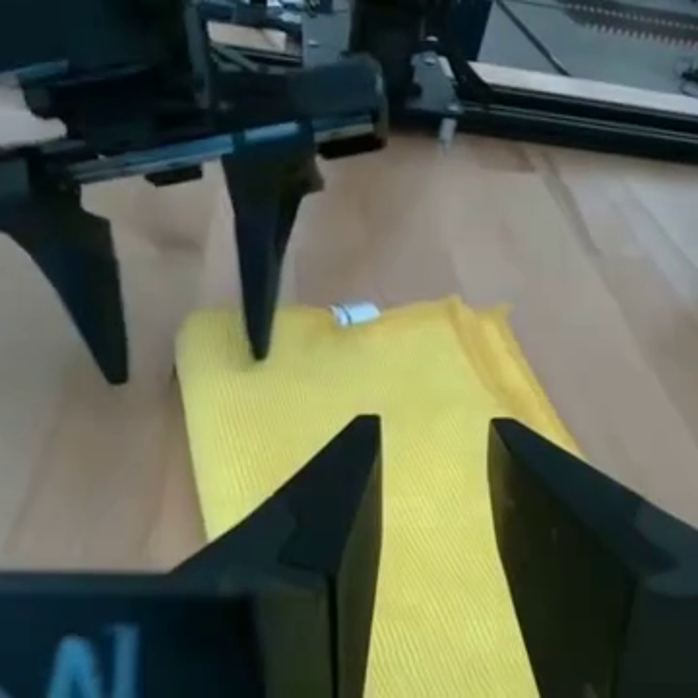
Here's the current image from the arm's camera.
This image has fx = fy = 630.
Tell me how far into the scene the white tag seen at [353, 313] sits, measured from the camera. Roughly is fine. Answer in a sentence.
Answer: The camera is 30 centimeters from the white tag seen at [353, 313].
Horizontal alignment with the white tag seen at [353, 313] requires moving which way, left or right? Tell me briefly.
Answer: Left, judging by the image.
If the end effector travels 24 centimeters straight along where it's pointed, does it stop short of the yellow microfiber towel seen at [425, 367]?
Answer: no
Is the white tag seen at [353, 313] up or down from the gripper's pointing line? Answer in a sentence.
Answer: In the tool frame, pointing straight at the white tag seen at [353, 313] requires the gripper to move down.
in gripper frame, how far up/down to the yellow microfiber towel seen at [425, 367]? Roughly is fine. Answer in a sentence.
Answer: In gripper coordinates, the vertical correction needed to align with the yellow microfiber towel seen at [425, 367] is 5 centimeters down.
